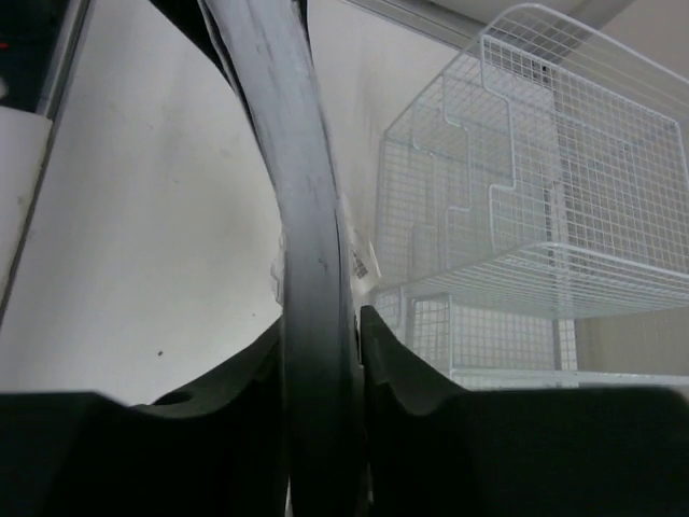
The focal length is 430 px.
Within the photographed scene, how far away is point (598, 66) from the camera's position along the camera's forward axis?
2.275 ft

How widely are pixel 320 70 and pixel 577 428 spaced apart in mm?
591

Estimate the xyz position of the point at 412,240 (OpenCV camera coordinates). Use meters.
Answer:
(0.086, -0.027, 0.554)

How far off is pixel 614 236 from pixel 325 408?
0.619 m

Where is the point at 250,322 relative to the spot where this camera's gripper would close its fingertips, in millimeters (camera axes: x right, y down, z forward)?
(-96, 45, 300)

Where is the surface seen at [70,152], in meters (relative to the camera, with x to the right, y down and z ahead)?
(-0.273, -0.108, 0.416)

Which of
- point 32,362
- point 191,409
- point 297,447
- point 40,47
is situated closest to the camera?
point 191,409

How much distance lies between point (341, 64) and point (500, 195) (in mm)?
296

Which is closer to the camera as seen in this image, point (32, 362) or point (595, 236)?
point (32, 362)

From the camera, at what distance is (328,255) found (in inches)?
3.80

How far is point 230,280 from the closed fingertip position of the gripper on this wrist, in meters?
0.323

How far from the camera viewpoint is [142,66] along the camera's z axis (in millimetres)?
465

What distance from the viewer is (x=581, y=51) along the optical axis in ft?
2.393

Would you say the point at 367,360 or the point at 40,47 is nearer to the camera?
the point at 367,360

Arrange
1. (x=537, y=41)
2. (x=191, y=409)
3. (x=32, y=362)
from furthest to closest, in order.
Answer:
(x=537, y=41), (x=32, y=362), (x=191, y=409)

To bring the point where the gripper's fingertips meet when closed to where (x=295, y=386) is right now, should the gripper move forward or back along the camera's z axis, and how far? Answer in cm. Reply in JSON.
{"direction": "back", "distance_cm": 5.2}

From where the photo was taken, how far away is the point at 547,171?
2.245 ft

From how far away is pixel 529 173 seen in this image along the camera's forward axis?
0.667 metres

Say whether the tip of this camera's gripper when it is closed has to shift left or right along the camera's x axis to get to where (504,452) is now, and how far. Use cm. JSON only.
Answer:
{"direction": "right", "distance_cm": 1.7}

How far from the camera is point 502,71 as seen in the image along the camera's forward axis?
705mm

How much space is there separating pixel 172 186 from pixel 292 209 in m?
0.400

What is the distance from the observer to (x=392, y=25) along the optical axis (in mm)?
631

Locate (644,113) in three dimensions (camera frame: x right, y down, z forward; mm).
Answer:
(357, -178, 505)

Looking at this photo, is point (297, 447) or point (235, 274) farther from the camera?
point (235, 274)

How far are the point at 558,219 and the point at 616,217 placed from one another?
92 millimetres

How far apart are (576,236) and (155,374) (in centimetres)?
61.4

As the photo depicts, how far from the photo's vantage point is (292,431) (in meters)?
0.098
